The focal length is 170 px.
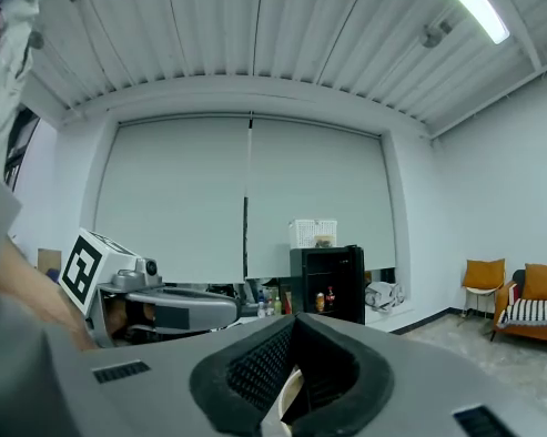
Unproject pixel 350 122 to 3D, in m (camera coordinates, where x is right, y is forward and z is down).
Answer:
(0.960, 1.889, -1.272)

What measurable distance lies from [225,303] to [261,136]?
1.97 meters

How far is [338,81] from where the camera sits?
1591 millimetres

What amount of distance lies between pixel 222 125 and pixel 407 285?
112.06 inches

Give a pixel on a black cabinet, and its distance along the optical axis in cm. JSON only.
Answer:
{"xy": [331, 283], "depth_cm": 114.4}

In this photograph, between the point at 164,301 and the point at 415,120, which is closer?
the point at 164,301

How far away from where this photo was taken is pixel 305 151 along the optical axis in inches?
72.73

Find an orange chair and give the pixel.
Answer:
[483,275]

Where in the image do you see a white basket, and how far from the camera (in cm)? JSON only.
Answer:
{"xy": [312, 234], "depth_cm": 117.1}

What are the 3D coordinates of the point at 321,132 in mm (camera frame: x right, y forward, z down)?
(573, 1930, -1089)

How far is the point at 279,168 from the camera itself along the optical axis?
1776 mm

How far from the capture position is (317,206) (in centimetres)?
172.5

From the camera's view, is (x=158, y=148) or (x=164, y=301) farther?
(x=158, y=148)

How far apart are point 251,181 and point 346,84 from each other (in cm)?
166.2

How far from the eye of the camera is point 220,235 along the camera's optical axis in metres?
1.59

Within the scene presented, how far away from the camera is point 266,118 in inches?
74.21

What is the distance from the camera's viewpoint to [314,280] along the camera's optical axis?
3.727ft

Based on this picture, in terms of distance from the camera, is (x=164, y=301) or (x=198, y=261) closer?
(x=164, y=301)

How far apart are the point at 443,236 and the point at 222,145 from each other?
3060 millimetres

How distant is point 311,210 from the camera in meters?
1.71
